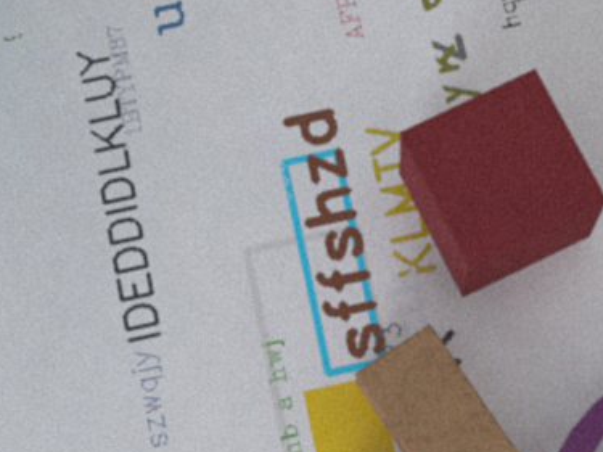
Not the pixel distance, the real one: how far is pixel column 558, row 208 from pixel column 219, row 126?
About 13.5 centimeters.

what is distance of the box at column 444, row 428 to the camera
About 54.1 centimeters.

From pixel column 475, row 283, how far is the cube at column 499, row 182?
About 4.4 centimeters.

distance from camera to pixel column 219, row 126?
About 59.7 centimeters.

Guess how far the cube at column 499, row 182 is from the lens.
About 53.3 centimeters.

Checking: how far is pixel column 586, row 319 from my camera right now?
About 57.2 centimeters.

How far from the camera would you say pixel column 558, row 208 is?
About 53.0 centimeters.

